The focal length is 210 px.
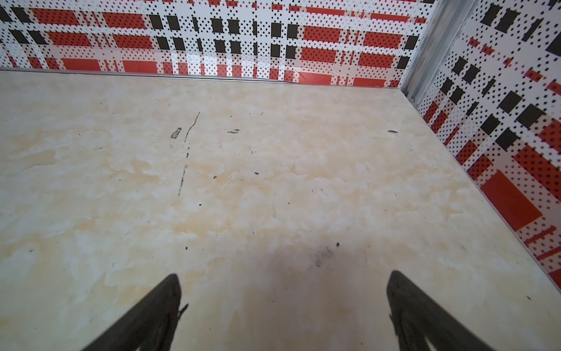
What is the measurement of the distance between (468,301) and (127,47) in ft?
1.981

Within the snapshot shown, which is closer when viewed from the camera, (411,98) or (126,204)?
(126,204)

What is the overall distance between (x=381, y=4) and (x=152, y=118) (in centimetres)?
41.0

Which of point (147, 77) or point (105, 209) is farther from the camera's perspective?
point (147, 77)

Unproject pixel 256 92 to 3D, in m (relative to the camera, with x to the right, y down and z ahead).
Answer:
(-0.042, -0.136, 0.359)

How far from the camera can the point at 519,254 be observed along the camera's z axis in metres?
0.200

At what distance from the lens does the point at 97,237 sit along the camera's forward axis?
187 millimetres

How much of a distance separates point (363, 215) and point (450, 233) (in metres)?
0.086

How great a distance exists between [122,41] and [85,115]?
19.2 cm

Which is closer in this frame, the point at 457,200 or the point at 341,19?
the point at 457,200

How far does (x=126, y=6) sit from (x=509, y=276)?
61.6 cm

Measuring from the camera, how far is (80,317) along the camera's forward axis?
15.1cm

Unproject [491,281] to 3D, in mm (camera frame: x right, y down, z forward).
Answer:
(183, 86, 182)

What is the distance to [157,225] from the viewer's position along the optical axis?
197 millimetres

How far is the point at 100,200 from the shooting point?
21.0 cm

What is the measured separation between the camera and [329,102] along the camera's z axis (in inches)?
13.85

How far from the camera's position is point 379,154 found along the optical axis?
0.906 feet

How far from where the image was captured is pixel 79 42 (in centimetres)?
39.2

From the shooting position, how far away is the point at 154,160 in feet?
0.813

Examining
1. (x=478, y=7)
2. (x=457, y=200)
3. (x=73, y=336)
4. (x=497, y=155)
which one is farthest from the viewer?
(x=478, y=7)

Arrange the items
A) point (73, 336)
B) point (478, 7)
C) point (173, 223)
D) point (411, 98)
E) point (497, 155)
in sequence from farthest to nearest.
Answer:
1. point (411, 98)
2. point (478, 7)
3. point (497, 155)
4. point (173, 223)
5. point (73, 336)

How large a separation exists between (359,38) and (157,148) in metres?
0.385

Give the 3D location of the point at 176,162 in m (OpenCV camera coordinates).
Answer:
(-0.122, -0.014, 0.247)
